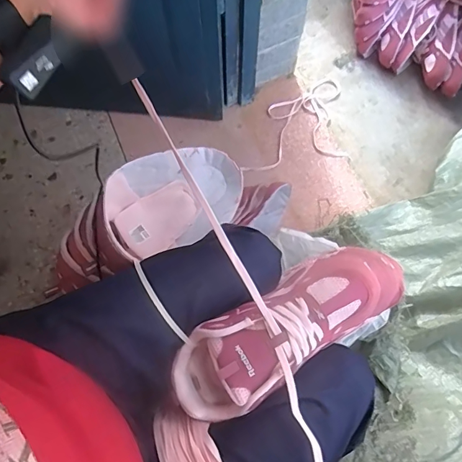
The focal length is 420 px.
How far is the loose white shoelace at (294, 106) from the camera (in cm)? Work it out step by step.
Edge pixels: (240, 169), (348, 154)
Real size: about 27.9 cm
Size in the image = sqrt((348 - 240)^2 + (169 - 154)^2) = 109 px
Distance from the camera = focal length * real size / size in the image = 420 * 27.9 / 109 = 107.5 cm
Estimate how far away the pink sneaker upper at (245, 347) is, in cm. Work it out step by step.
Edge pixels: (182, 408), (389, 256)
Real size: about 30.5 cm
Size in the image = sqrt((389 - 182)^2 + (408 - 256)^2) = 257 px
Distance from the camera = focal length * real size / size in the image = 420 * 30.5 / 257 = 49.8 cm
